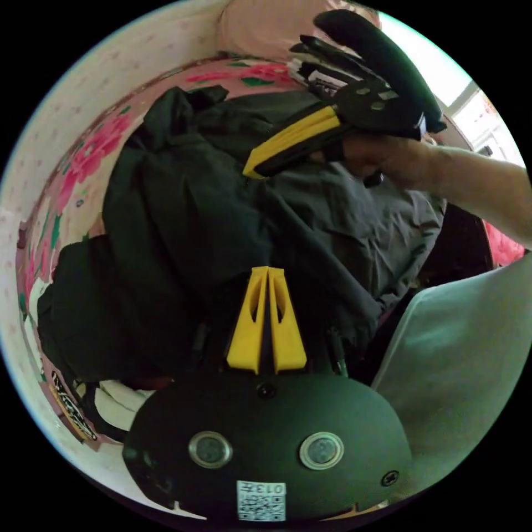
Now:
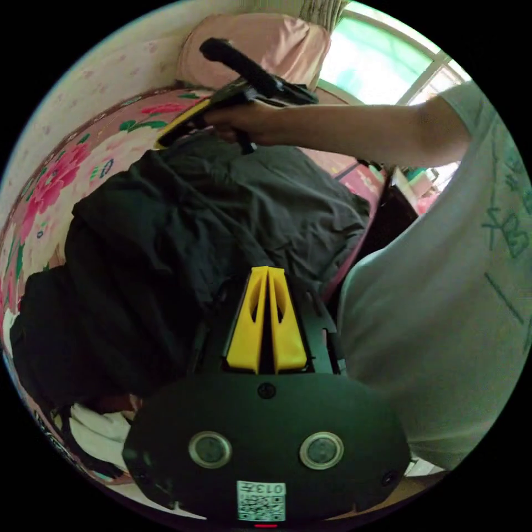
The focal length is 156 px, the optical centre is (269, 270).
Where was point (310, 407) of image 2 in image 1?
on the gripper
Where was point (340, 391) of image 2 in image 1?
on the gripper
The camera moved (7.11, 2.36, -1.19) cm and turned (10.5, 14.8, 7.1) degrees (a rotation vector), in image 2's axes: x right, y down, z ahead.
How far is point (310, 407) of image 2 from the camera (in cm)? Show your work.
Match in image 1: it moves with the camera, so can't triangulate
Depth ~ 3.9 cm
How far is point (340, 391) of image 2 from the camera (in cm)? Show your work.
Match in image 1: it moves with the camera, so can't triangulate
Depth ~ 4.3 cm
